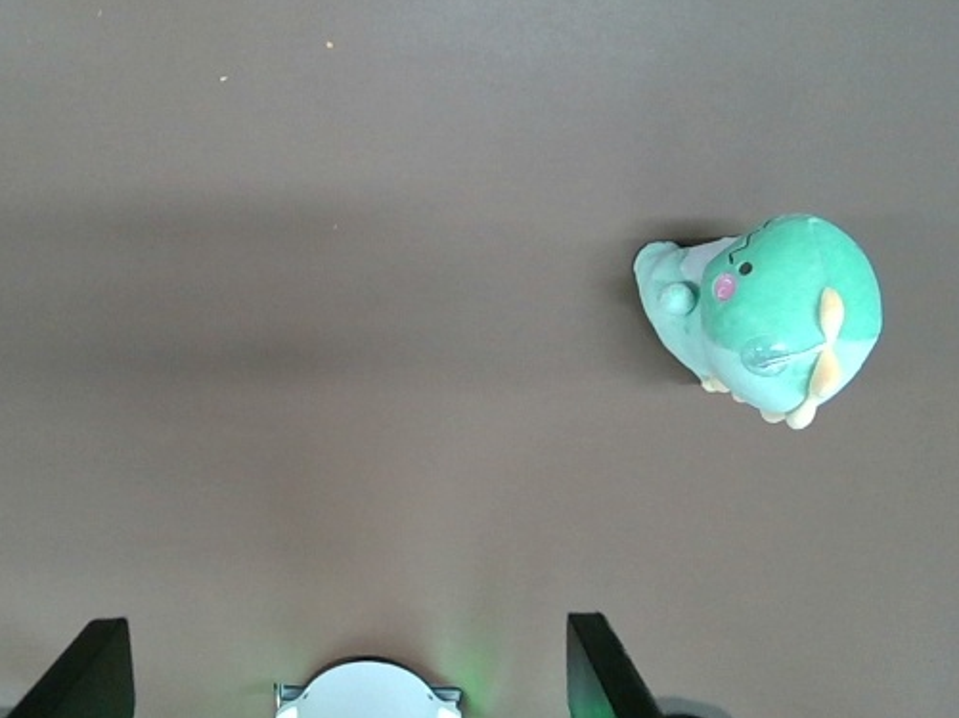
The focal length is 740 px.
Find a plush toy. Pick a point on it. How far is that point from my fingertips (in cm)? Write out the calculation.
Where the fingertips would meet: pixel (350, 628), depth: about 16.4 cm
Plush toy: pixel (770, 313), depth: about 43.5 cm
Ahead = object depth - fingertip depth = 43.5 - 16.4 = 27.1 cm
Right of the fingertips: about 23.0 cm
Down from the fingertips: about -8.7 cm
Total distance = sqrt(ahead^2 + right^2 + down^2) = sqrt(27.1^2 + 23.0^2 + (-8.7)^2) = 36.6 cm
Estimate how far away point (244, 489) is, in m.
0.667
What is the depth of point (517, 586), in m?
0.703
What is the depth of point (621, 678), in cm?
12.0
